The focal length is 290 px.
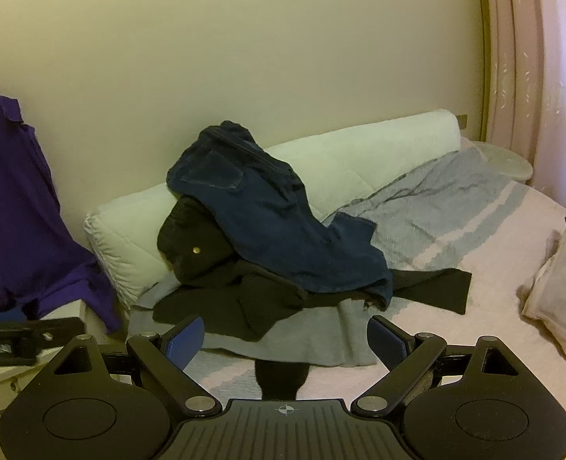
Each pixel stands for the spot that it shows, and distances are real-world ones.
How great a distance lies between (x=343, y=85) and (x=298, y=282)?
68.7 centimetres

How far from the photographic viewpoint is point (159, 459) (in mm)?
36

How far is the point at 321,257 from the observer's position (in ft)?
2.268

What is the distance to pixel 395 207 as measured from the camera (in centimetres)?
89.3

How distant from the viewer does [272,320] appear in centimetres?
57.5

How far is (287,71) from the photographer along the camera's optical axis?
80.0cm

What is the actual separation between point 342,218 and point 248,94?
45.8cm

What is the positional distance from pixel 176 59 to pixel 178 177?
0.342 meters

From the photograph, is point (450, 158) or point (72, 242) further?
point (450, 158)

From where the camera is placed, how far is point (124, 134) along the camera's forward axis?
0.693 meters

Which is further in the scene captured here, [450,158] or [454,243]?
[450,158]

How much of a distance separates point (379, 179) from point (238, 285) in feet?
1.929

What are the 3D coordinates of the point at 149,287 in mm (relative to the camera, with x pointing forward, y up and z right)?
(724, -151, -363)

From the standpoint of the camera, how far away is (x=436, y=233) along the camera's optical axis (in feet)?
2.548

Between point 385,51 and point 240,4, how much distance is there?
0.551m

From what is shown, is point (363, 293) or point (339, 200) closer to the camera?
point (363, 293)

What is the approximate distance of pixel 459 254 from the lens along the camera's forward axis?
2.293ft

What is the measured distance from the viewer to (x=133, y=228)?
683mm

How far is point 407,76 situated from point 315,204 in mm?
700

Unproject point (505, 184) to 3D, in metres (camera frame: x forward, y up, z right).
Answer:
(0.937, 0.204, 0.914)

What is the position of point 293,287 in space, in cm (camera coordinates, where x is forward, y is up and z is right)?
(59.1, -11.6, 2.1)
